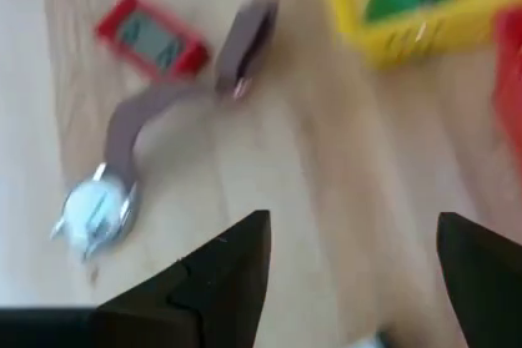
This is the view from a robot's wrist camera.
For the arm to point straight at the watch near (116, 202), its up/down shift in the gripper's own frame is 0.039 m down.
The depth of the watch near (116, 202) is 0.208 m.
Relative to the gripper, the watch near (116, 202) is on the left.
